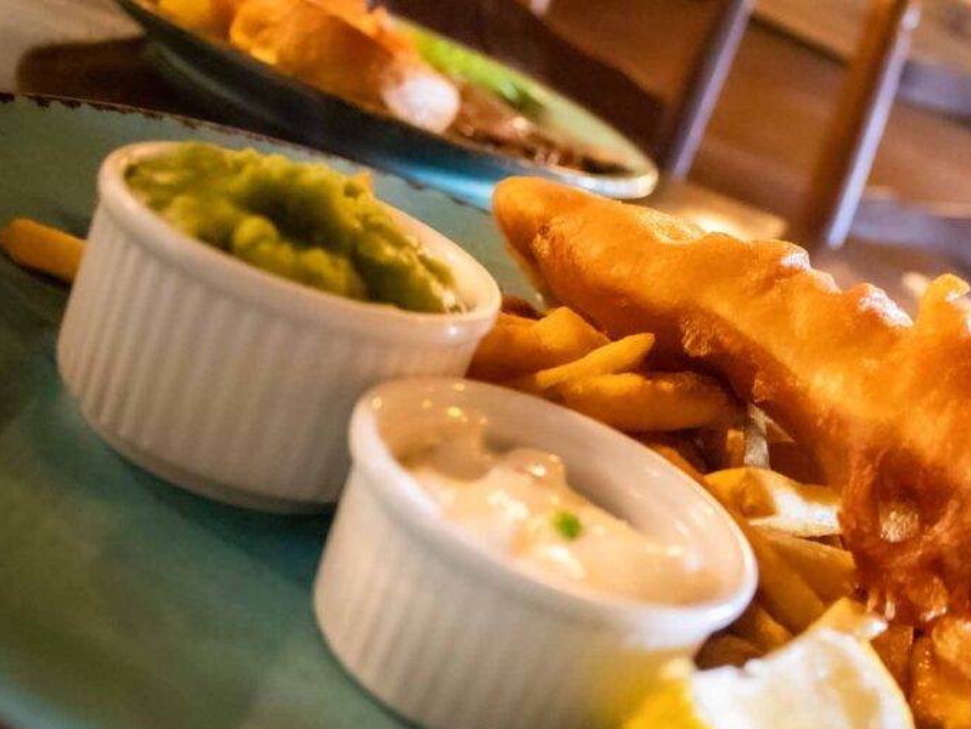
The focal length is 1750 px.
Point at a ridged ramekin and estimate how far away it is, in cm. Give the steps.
Location: (490, 607)
Endpoints: (332, 533), (702, 639)
Span in pixels = sqrt((702 - 332)^2 + (639 - 533)^2) = 385 px
Physical span: about 7.5 cm
Distance = focal length * physical span / span in pixels = 1750 * 7.5 / 385 = 34.1 cm
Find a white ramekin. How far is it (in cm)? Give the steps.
Location: (238, 354)
Endpoints: (62, 328), (463, 371)
Span in pixels = sqrt((463 - 62)^2 + (371 - 328)^2) = 403 px
Physical span: about 8.4 cm
Distance = focal length * physical span / span in pixels = 1750 * 8.4 / 403 = 36.5 cm
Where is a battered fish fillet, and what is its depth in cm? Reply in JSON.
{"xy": [860, 407], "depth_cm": 38.7}
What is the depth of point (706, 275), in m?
0.412
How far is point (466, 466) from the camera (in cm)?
36.5
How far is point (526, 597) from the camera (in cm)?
33.7
